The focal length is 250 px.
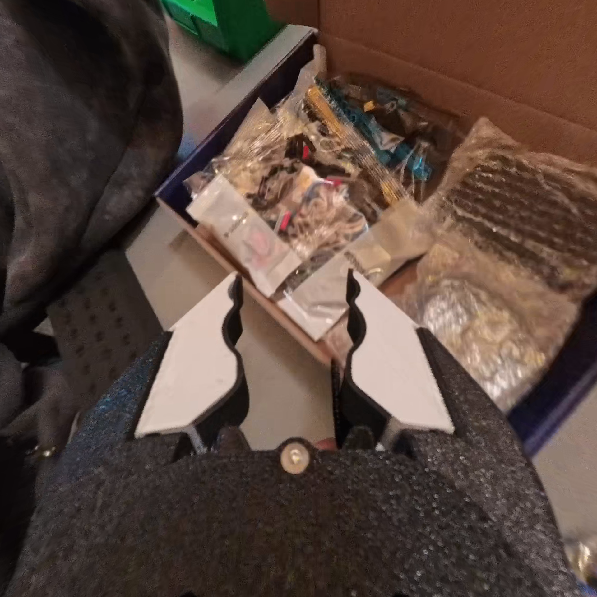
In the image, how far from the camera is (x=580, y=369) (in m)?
0.13

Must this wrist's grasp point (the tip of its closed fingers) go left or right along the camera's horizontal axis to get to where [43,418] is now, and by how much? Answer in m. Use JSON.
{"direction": "left", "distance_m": 0.266}

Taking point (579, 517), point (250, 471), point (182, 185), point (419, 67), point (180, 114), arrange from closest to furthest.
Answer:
point (250, 471) → point (579, 517) → point (419, 67) → point (182, 185) → point (180, 114)

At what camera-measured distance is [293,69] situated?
24.9cm

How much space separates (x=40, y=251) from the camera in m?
0.24

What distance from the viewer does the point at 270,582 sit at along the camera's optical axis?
0.122 ft

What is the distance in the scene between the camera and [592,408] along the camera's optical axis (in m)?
0.17

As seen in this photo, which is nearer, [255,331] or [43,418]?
[255,331]

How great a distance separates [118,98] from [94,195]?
3.71 inches

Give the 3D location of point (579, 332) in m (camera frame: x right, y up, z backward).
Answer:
(0.169, -0.020, -0.150)

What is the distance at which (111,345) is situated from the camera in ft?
0.81

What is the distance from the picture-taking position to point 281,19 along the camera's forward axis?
0.709 feet

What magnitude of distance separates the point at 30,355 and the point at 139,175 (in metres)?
0.30

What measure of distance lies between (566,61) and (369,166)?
0.401 feet

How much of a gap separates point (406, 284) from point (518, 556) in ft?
0.55

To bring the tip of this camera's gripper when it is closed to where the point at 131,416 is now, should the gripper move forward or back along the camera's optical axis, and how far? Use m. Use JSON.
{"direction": "back", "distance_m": 0.089}

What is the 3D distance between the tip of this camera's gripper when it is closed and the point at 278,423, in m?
0.14

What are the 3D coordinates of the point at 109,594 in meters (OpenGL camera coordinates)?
(-0.027, -0.043, -0.036)

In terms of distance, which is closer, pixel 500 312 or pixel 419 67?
pixel 500 312

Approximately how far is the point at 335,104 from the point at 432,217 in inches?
5.37

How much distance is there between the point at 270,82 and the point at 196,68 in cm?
20.4

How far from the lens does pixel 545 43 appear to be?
14.7 cm

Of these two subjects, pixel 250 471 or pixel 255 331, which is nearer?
pixel 250 471

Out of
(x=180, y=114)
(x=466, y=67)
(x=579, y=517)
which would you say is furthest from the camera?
(x=180, y=114)

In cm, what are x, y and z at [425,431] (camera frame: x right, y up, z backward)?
(3.1, -3.2, -6.0)

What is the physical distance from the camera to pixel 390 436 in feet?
0.21

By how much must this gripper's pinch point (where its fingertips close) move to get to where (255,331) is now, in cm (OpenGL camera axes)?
(-4.0, -4.6, -8.5)
